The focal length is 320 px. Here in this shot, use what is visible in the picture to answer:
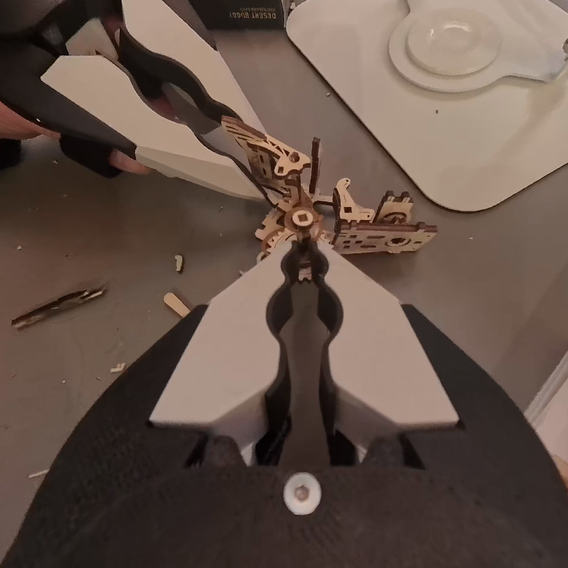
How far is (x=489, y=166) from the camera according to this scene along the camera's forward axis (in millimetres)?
182

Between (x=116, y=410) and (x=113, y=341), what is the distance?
141mm

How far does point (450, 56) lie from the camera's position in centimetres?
20.2

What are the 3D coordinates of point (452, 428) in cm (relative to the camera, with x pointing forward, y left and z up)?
(6.2, -3.4, -2.9)

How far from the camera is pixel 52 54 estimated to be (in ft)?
0.45

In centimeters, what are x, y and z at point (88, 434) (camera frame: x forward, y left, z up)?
(6.5, 3.7, -2.9)

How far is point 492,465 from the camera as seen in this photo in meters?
0.06

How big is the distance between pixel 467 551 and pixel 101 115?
0.18 meters

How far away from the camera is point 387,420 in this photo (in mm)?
64

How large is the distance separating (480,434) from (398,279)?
122mm

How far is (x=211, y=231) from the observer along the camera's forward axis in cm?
20.5

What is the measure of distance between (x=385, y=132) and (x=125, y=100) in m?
0.15

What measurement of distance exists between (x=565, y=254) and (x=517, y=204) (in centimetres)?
3.7

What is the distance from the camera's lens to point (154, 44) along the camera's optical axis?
0.15m

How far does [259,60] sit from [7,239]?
0.733 ft

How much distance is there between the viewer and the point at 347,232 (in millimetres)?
150

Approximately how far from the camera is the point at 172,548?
0.05 m

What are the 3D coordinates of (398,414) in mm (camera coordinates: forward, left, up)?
(64, -24, -27)
